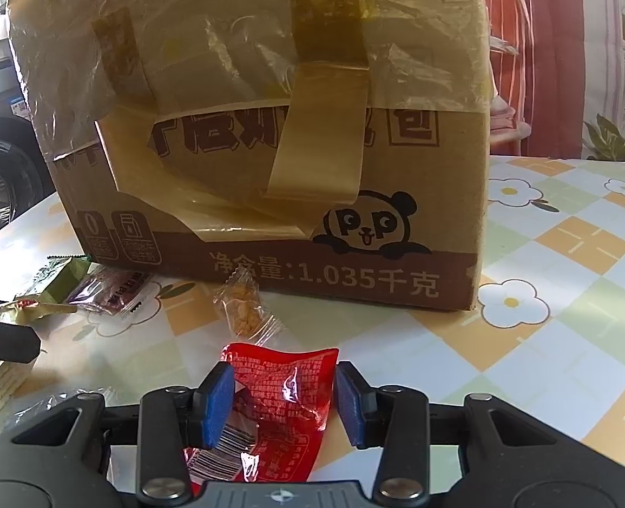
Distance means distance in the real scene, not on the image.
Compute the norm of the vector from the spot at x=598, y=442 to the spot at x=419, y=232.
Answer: 12.0 cm
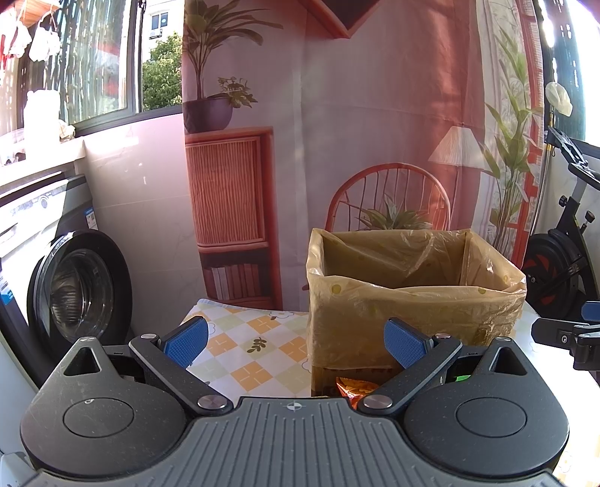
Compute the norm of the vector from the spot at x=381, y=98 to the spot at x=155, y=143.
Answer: 75.9 cm
